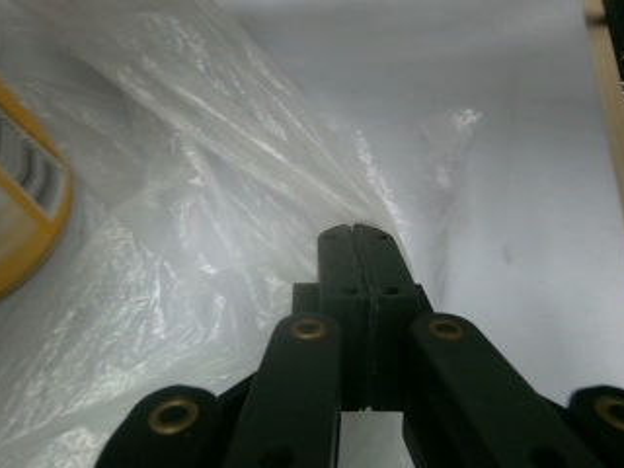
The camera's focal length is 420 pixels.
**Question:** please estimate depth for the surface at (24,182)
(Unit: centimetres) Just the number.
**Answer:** 9.7

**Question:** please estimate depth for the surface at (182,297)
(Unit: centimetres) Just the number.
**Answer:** 9.4

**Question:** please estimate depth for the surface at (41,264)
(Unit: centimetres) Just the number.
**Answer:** 11.0

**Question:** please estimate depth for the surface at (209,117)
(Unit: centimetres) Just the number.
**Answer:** 12.4

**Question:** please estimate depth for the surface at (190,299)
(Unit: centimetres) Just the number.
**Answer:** 9.4

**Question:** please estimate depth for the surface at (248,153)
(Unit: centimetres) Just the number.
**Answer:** 11.7

